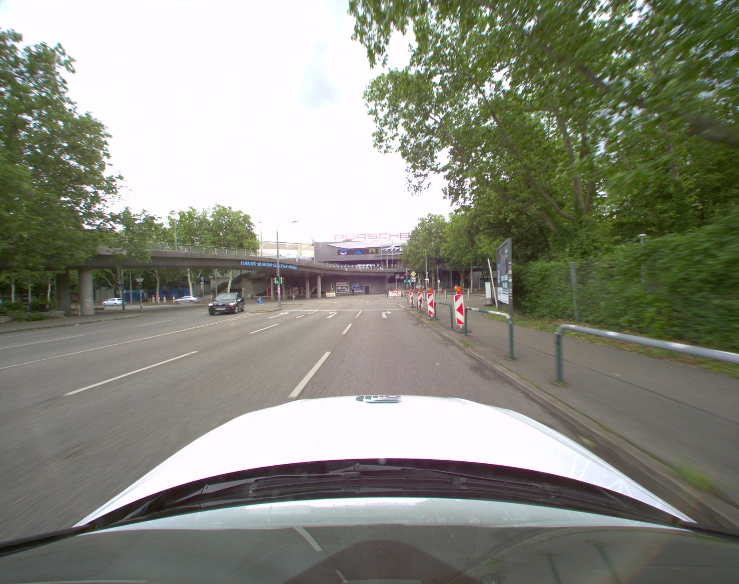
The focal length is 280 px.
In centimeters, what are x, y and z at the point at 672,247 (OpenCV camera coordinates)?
(627, -88, 582)

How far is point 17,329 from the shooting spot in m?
14.3

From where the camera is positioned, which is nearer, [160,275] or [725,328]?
[725,328]

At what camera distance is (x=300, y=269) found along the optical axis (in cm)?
5131

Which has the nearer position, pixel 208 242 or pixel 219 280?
pixel 208 242

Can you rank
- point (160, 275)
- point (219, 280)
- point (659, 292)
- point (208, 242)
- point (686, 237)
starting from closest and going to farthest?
1. point (686, 237)
2. point (659, 292)
3. point (208, 242)
4. point (160, 275)
5. point (219, 280)

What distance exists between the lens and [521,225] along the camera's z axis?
18490mm

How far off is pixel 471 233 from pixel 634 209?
53.3ft

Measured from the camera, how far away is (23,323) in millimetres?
16521

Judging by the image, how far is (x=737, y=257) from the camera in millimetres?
4642

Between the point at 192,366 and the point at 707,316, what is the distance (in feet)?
32.7

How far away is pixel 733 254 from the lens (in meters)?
4.63

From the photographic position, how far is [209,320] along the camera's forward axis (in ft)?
51.6

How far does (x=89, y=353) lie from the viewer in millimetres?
7288

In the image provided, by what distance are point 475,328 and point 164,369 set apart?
348 inches

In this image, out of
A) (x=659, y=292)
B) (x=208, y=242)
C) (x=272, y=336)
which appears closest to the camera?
(x=659, y=292)

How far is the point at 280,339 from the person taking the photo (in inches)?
350

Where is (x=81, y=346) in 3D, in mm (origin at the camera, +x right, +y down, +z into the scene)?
(-9074, 1717, 8570)

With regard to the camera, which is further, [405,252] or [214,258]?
[405,252]

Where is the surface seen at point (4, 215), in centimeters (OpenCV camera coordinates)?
(-1665, -333, 1243)

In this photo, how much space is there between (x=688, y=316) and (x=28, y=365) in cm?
1412

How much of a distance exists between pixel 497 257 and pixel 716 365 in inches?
430

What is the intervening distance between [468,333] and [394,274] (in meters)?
71.4
